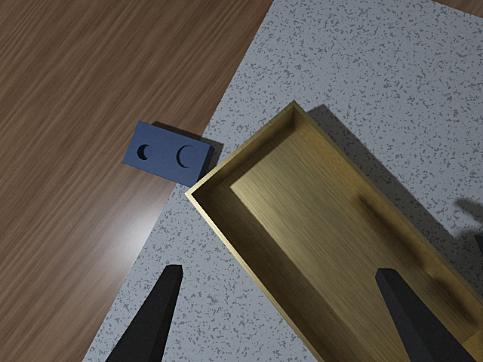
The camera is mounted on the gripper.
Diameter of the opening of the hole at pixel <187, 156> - 24mm
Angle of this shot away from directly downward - 9 deg
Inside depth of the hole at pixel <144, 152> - 8mm
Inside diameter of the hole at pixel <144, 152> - 17mm
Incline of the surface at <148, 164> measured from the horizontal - 0 deg
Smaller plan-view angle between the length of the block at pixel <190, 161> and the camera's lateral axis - 20 deg
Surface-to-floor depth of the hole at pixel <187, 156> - 4mm
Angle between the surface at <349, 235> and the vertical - 90 deg
